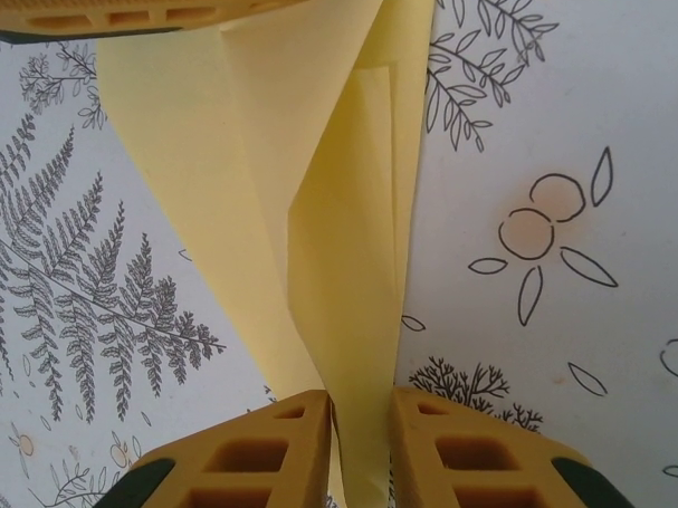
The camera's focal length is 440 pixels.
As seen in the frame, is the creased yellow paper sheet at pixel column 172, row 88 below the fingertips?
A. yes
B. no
B
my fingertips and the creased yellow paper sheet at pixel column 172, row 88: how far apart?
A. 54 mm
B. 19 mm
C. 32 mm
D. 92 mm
D
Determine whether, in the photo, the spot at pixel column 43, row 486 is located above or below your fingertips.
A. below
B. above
A
